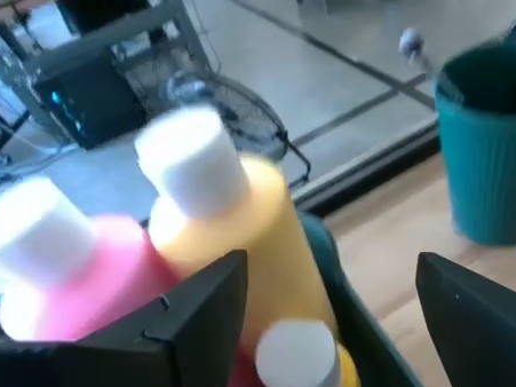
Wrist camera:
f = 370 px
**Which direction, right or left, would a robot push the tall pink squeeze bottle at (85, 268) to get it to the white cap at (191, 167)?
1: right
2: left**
1

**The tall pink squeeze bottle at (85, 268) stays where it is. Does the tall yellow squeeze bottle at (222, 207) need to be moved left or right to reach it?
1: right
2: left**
2

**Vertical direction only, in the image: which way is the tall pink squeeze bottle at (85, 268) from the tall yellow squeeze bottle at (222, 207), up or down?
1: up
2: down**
2

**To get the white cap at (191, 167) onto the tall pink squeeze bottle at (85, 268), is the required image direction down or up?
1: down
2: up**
1

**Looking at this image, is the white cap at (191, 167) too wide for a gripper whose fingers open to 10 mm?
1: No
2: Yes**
2

